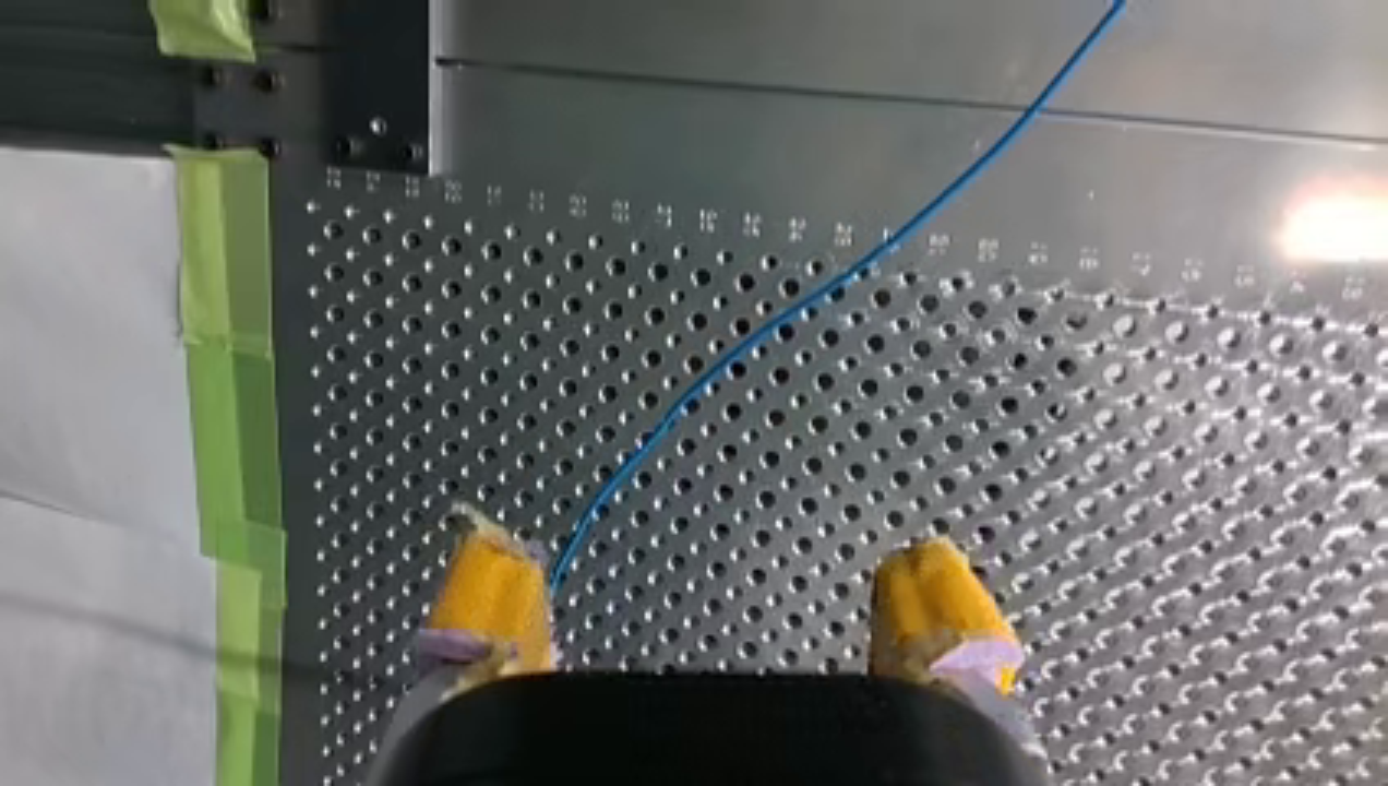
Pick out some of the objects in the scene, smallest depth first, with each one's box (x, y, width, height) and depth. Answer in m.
black metal bracket: [193, 0, 236, 174]; 0.447 m
green tape: [170, 147, 115, 639]; 0.477 m
white paper sheet: [0, 147, 216, 639]; 0.569 m

